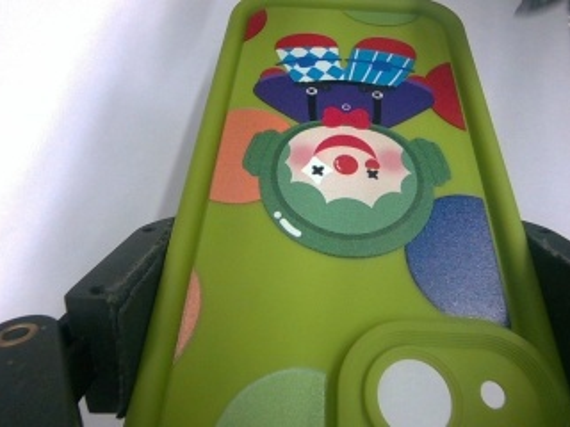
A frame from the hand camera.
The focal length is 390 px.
| the surface at (396,159) camera distance | 8.7 centimeters |
| d(the surface at (152,390), the surface at (325,264)) | 3.6 centimeters |
| estimated depth of the surface at (205,182) | 8.3 centimeters |
| the surface at (325,264) depth from viewpoint | 7.5 centimeters |
| extra camera distance the surface at (171,104) compared to the surface at (152,390) | 12.3 centimeters |
| 3D dist the surface at (396,159) to the surface at (271,381) | 5.4 centimeters |
